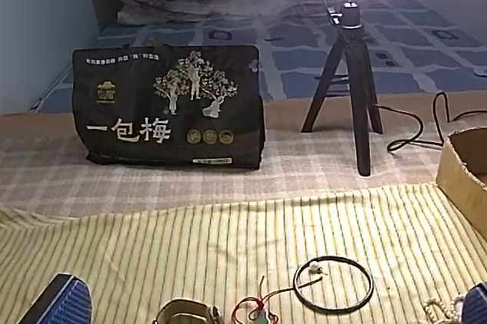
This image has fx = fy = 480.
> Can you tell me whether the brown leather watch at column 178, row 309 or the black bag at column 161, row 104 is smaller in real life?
the brown leather watch
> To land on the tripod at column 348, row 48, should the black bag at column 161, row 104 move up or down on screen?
up
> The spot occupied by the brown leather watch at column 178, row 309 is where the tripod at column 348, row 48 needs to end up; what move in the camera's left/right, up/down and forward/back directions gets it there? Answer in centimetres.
left by 16.9 cm, down by 25.2 cm, back by 18.3 cm
